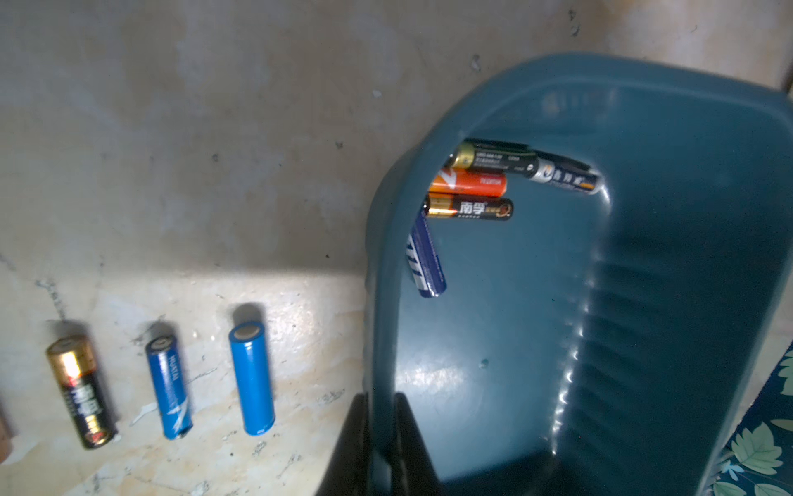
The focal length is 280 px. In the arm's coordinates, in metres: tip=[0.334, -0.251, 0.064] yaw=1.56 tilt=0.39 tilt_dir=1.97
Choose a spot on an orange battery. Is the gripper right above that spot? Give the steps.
Orange battery: at (455, 181)
Going straight down, the gripper lands at: (353, 325)
Gap right in the picture ≈ 0.043 m
Gap up in the picture ≈ 0.066 m
Picture right, in the arm's axes = (cos(yaw), sin(yaw)) = (cos(1.56), sin(1.56)) = (0.011, 1.000)
Picture up, in the arm's axes = (-sin(yaw), cos(yaw)) = (-1.000, 0.011)
Move = gap right × picture right + gap up × picture up = 0.043 × (0.011, 1.000) + 0.066 × (-1.000, 0.011) = (-0.066, 0.044) m
Goal = tip + move = (0.334, -0.251) + (-0.066, 0.044) = (0.268, -0.207) m
Distance to move = √((-0.066)² + 0.044²) = 0.079 m
Lined up (within 0.02 m)? 0.079 ≥ 0.02, so no
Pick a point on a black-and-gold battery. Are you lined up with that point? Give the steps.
Black-and-gold battery: at (70, 354)
Going straight down, the gripper lands at: (353, 325)
Gap right in the picture ≈ -0.102 m
Gap up in the picture ≈ 0.015 m, ignoring height (the point only appears below the landing spot because of the viewpoint)
Picture right, in the arm's axes = (cos(yaw), sin(yaw)) = (cos(1.56), sin(1.56)) = (0.011, 1.000)
Picture up, in the arm's axes = (-sin(yaw), cos(yaw)) = (-1.000, 0.011)
Move = gap right × picture right + gap up × picture up = -0.102 × (0.011, 1.000) + 0.015 × (-1.000, 0.011) = (-0.016, -0.102) m
Goal = tip + move = (0.334, -0.251) + (-0.016, -0.102) = (0.318, -0.353) m
Distance to move = √((-0.016)² + (-0.102)²) = 0.103 m
Lined up (within 0.02 m)? 0.103 ≥ 0.02, so no
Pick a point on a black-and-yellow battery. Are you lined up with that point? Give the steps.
Black-and-yellow battery: at (442, 205)
Going straight down, the gripper lands at: (353, 325)
Gap right in the picture ≈ 0.037 m
Gap up in the picture ≈ 0.057 m
Picture right, in the arm's axes = (cos(yaw), sin(yaw)) = (cos(1.56), sin(1.56)) = (0.011, 1.000)
Picture up, in the arm's axes = (-sin(yaw), cos(yaw)) = (-1.000, 0.011)
Move = gap right × picture right + gap up × picture up = 0.037 × (0.011, 1.000) + 0.057 × (-1.000, 0.011) = (-0.057, 0.038) m
Goal = tip + move = (0.334, -0.251) + (-0.057, 0.038) = (0.277, -0.213) m
Distance to move = √((-0.057)² + 0.038²) = 0.069 m
Lined up (within 0.02 m)? 0.069 ≥ 0.02, so no
